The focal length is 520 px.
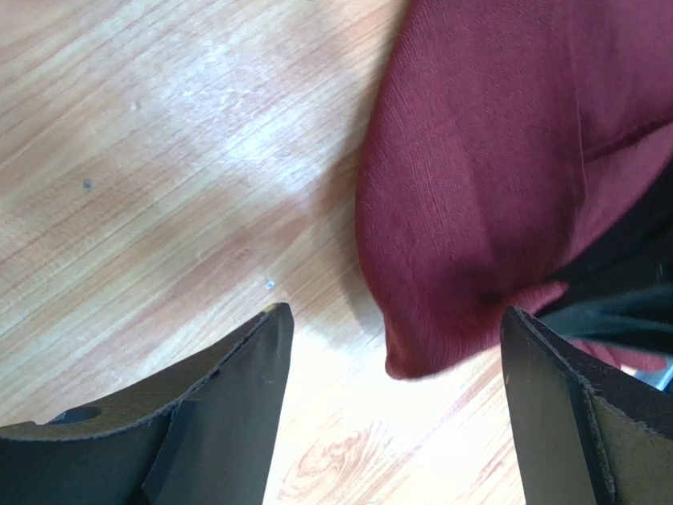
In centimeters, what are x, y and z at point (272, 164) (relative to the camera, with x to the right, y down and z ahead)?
(-2.0, -2.9, 17.4)

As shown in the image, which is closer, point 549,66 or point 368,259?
point 368,259

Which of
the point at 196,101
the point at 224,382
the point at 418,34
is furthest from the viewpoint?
the point at 418,34

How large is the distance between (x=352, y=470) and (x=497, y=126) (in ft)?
0.54

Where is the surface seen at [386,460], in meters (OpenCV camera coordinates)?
(0.024, 0.098, 0.245)

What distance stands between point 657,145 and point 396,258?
17.1 centimetres

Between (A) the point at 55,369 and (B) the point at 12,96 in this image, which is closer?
(B) the point at 12,96

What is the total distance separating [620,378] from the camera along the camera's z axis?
89 millimetres

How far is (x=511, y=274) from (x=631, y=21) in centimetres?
13.7

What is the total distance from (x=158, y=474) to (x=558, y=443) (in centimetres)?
6.7

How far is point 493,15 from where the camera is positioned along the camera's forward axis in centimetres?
19.7

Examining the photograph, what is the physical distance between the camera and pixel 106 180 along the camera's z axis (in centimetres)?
15.2

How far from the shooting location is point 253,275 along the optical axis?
18.3 centimetres

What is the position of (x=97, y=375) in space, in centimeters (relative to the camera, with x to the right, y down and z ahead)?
(-7.1, 3.7, 16.6)

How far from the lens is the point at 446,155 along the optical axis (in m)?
0.20

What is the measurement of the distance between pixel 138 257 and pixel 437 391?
153 millimetres

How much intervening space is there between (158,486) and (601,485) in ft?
0.20

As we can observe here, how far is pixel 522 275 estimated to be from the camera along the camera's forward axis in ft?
0.77

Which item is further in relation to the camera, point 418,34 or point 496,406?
point 496,406

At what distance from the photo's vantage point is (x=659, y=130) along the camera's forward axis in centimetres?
25.7

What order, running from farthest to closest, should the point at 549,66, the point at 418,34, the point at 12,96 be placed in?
1. the point at 549,66
2. the point at 418,34
3. the point at 12,96

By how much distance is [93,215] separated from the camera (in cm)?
15.3

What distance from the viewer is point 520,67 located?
0.690 feet
